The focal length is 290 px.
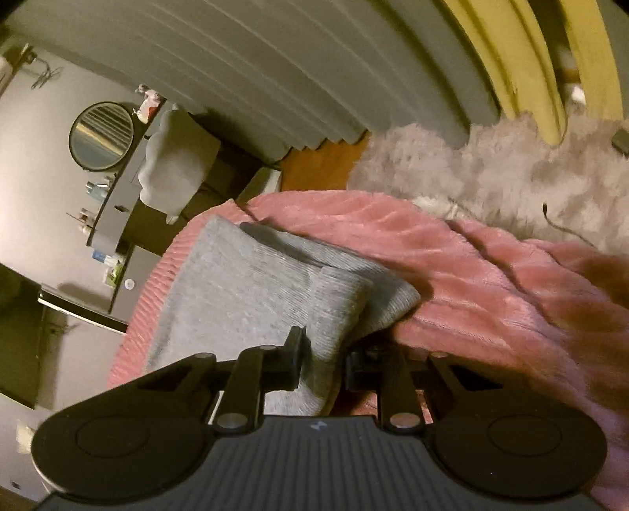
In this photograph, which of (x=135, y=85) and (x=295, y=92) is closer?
(x=295, y=92)

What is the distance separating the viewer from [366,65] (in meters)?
0.69

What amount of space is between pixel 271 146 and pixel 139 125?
902mm

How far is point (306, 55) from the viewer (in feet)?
2.44

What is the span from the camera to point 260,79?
0.93 metres

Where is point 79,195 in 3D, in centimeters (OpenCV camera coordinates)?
(-143.8, -44.4, 129.2)

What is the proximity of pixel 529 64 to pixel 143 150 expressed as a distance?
1590 millimetres

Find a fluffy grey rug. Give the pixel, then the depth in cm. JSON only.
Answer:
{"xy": [491, 168], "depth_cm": 63.5}

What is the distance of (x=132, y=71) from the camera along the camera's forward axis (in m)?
1.08

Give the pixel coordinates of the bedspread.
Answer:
(491, 283)

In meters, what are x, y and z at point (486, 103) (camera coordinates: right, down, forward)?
(0.446, -0.440, 0.598)

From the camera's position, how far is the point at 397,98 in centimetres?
78.3

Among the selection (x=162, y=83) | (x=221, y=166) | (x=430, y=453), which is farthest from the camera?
(x=221, y=166)

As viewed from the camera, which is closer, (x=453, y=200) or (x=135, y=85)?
(x=453, y=200)

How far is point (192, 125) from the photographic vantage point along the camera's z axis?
1.17 metres

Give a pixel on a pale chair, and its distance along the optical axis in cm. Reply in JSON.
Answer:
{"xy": [176, 157], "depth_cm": 110.9}

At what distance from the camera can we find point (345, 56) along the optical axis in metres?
0.69

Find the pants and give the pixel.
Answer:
(338, 303)

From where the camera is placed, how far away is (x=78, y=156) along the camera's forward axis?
1249 millimetres

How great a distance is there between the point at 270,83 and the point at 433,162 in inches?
26.08

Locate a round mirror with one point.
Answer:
(101,135)

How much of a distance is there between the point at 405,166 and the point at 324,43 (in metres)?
0.47
